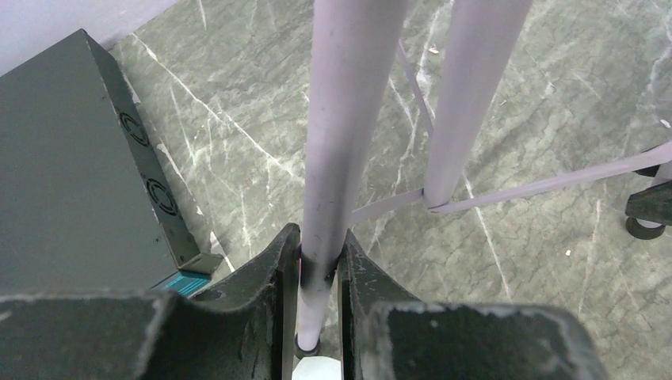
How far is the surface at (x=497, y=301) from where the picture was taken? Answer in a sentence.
The surface at (x=497, y=301) lies at roughly 9.4 inches from the camera.
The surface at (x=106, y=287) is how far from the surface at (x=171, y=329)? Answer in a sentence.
The distance separating the surface at (x=171, y=329) and the surface at (x=106, y=287) is roughly 10.6 inches.
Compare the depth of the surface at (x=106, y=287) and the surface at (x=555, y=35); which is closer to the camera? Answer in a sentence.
Looking at the surface at (x=106, y=287) and the surface at (x=555, y=35), the camera sits closer to the surface at (x=106, y=287).
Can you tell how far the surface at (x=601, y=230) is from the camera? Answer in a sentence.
The surface at (x=601, y=230) lies at roughly 9.5 inches from the camera.
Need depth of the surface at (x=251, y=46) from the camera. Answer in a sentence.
The camera depth at the surface at (x=251, y=46) is 14.0 inches.
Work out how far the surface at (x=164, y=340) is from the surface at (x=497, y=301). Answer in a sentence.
The segment joining the surface at (x=164, y=340) and the surface at (x=497, y=301) has a length of 9.9 inches.
